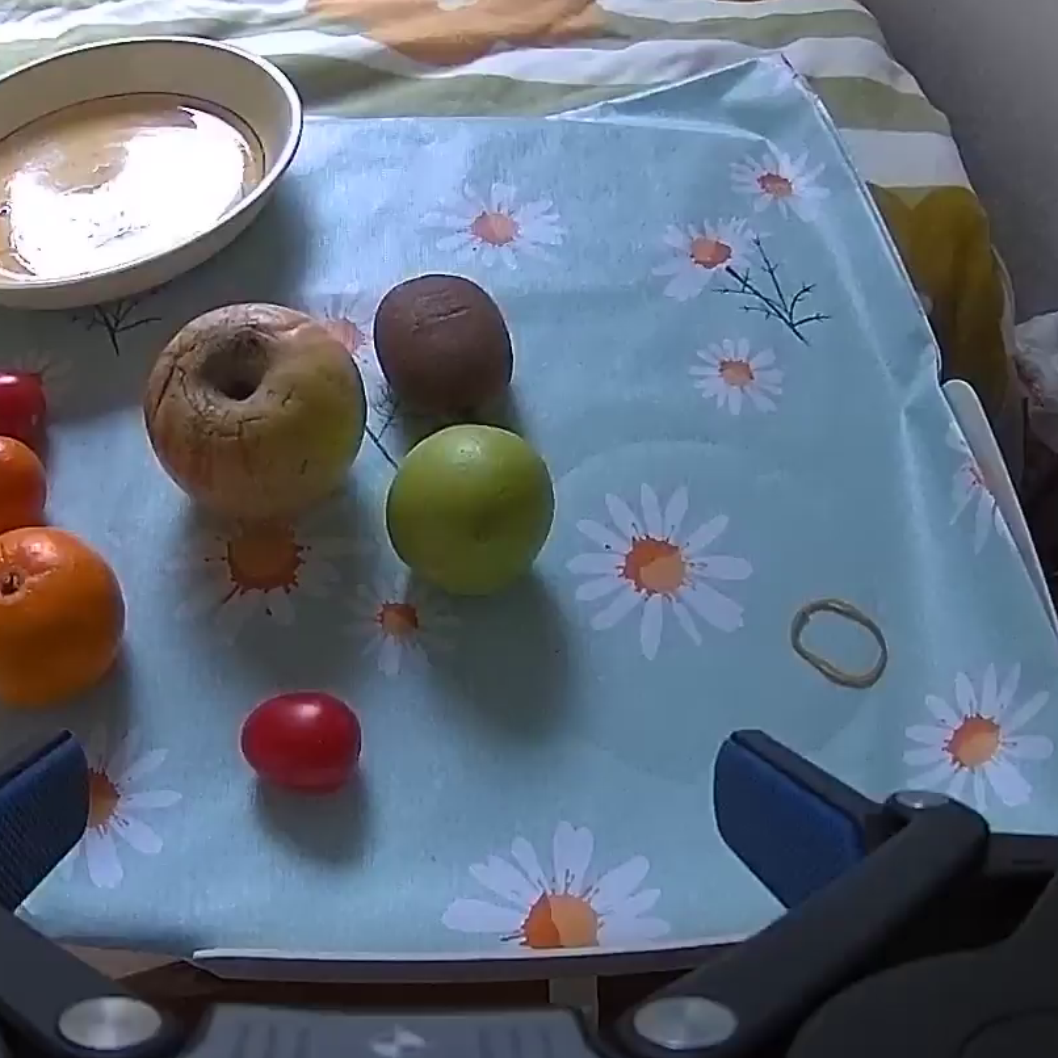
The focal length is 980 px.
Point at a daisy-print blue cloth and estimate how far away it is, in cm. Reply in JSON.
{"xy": [779, 545], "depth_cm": 33.2}
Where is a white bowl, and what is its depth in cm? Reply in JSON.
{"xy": [202, 71], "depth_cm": 46.6}
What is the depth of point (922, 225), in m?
0.658
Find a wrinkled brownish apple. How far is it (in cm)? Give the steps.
Position in the image: (253, 402)
Edges: (145, 411), (365, 411)
Apparent size = 365 − 145 = 220 px
Physical size ≈ 7.1 cm
Depth = focal length × physical size / apparent size = 980 × 7.1 / 220 = 31.6 cm
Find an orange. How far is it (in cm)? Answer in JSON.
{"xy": [36, 616], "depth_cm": 27.7}
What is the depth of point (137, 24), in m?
0.878
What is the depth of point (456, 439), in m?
0.302
